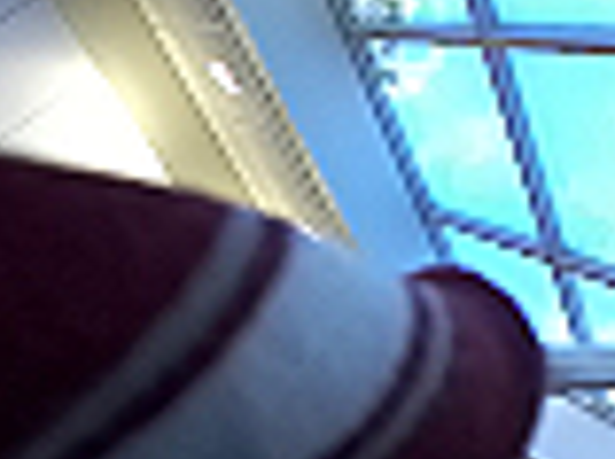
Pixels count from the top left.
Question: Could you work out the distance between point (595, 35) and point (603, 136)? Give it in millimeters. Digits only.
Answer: 331

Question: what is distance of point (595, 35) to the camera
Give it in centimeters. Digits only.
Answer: 211.1

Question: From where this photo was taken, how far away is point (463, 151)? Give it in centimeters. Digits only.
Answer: 271.8

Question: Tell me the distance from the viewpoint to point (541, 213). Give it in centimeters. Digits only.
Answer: 260.0

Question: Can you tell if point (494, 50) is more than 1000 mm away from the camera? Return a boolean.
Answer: true

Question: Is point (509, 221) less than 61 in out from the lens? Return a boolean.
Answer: false

